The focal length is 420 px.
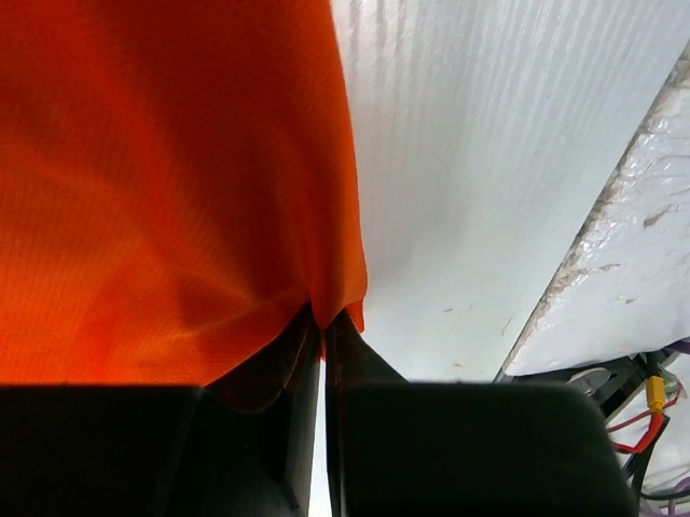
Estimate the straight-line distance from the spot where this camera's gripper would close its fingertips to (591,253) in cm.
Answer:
10.3

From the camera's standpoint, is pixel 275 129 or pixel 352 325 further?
pixel 352 325

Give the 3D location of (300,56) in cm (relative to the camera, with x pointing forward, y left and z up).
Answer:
(8.8, 0.9, 4.4)

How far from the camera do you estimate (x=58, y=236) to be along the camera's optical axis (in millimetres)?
105

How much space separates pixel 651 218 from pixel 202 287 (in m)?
0.157

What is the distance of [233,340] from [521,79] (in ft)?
0.381

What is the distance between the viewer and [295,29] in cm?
8.5

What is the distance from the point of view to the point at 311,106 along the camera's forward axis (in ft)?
0.314

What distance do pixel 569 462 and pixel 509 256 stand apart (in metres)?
0.130

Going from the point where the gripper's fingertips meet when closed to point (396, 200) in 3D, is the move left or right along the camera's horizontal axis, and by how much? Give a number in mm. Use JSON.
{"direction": "right", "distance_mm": 21}

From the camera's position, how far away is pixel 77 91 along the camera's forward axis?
3.36 inches

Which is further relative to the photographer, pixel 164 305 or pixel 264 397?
pixel 164 305

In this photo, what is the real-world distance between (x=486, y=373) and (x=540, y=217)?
0.103 meters

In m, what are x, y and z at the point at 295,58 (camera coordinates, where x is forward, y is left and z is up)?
(0.089, 0.009, 0.044)

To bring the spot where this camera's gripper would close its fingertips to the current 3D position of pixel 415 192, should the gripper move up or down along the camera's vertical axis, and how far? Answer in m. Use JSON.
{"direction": "up", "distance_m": 0.038}

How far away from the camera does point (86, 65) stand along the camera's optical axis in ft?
0.272

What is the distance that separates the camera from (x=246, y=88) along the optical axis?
9.2cm

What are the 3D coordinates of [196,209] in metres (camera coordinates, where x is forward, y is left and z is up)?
(0.109, 0.037, 0.015)

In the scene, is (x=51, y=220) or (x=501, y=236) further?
(x=501, y=236)

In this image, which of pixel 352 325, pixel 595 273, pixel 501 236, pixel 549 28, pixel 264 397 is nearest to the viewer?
pixel 264 397

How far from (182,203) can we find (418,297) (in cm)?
9.0

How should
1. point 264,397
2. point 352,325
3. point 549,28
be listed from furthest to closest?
point 352,325 → point 549,28 → point 264,397

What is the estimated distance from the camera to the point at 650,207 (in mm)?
146

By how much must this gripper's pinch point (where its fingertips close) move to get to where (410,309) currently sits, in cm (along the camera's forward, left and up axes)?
(1.2, -3.2, 0.0)

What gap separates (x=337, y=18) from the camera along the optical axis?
0.085 metres

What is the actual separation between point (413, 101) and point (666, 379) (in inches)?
8.91

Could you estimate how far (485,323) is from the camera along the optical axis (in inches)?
7.07
